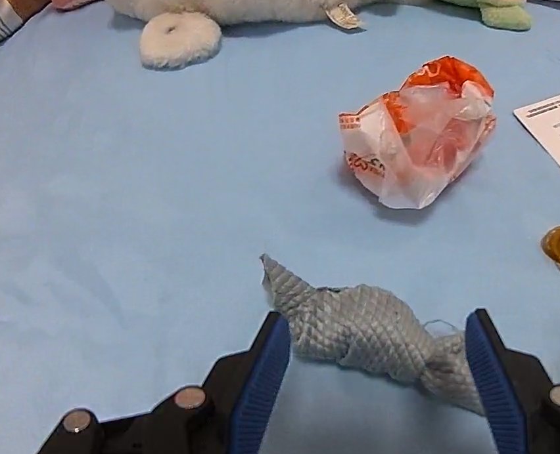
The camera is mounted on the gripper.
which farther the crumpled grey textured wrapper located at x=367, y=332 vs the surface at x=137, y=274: surface at x=137, y=274
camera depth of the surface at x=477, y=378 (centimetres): 9.7
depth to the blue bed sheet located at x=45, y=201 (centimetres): 25.3
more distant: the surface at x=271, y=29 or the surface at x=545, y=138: surface at x=271, y=29
